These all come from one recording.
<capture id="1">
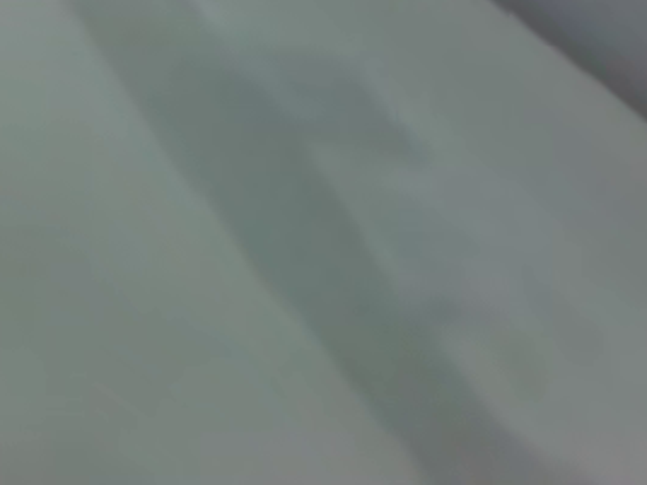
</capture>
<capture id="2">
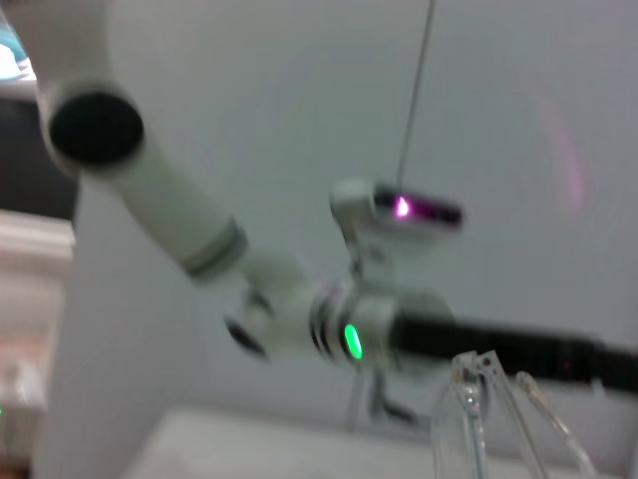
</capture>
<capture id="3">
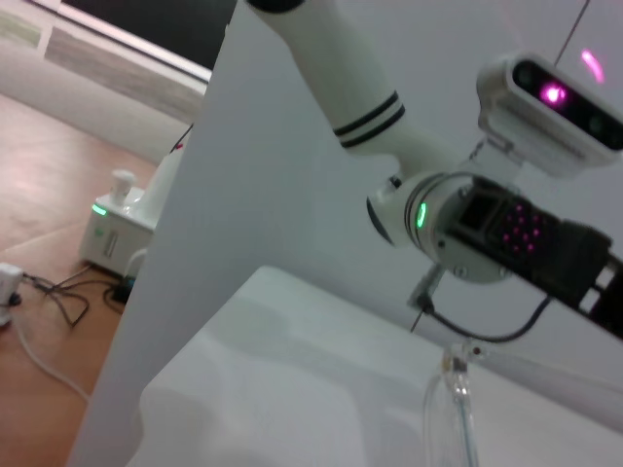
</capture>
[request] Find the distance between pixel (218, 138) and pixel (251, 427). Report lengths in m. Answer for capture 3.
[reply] 0.430 meters.
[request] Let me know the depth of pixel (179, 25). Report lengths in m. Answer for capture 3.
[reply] 4.726 meters.
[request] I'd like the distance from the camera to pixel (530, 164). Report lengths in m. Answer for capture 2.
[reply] 0.742 meters.
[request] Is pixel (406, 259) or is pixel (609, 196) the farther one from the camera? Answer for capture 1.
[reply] Pixel (609, 196).
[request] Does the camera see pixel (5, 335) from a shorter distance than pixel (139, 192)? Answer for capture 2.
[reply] Nope.
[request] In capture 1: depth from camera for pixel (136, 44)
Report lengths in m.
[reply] 0.417 meters.
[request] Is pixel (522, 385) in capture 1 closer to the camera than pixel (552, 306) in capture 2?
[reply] Yep.
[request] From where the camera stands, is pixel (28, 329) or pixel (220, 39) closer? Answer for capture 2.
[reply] Pixel (220, 39).
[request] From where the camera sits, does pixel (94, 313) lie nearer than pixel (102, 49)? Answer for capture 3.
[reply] Yep.
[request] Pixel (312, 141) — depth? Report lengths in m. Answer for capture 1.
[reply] 0.457 meters.
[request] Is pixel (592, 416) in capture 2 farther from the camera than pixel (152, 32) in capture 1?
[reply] Yep.
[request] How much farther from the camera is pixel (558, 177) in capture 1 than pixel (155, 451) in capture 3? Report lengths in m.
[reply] 0.203 meters.
